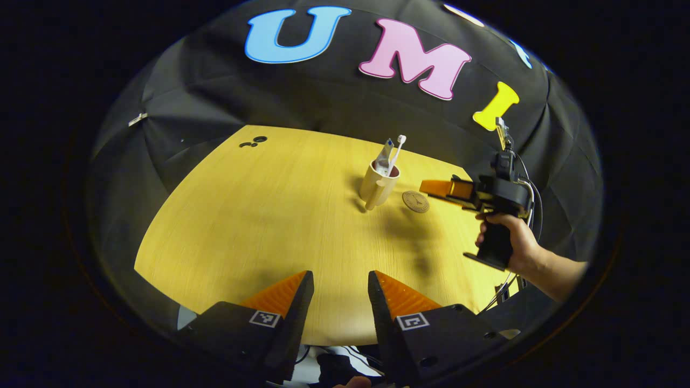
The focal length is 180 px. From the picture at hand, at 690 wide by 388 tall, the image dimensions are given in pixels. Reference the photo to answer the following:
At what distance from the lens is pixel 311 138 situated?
62.6 centimetres

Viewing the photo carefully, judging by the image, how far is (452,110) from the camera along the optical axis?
49.0cm

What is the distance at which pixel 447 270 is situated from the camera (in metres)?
0.33

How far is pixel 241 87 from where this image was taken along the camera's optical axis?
42.6 centimetres

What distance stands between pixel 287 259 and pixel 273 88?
24.38 inches

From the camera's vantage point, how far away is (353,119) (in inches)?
23.50

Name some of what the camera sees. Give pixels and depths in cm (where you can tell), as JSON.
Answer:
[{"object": "white toothbrush", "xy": [400, 141]}, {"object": "yellow wooden desktop", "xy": [259, 216], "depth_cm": 33.6}, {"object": "round brown coaster", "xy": [415, 201], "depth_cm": 48.4}, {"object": "beige cup", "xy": [376, 185], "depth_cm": 34.2}]

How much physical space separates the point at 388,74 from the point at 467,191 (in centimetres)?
48.1

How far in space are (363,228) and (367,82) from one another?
1.714 ft

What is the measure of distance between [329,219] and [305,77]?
0.52 meters

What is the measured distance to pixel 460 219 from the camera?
18.48 inches

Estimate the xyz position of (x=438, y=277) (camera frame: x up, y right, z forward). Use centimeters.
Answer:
(-20.5, 21.5, 30.9)

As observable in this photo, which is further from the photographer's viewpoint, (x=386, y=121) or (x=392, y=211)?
(x=386, y=121)

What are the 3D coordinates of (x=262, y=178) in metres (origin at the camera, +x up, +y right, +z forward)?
(0.060, -0.214, 0.419)

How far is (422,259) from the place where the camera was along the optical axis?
34.1 cm

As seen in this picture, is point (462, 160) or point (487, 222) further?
point (462, 160)

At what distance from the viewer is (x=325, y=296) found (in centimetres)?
24.9

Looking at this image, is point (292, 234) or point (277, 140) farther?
point (277, 140)
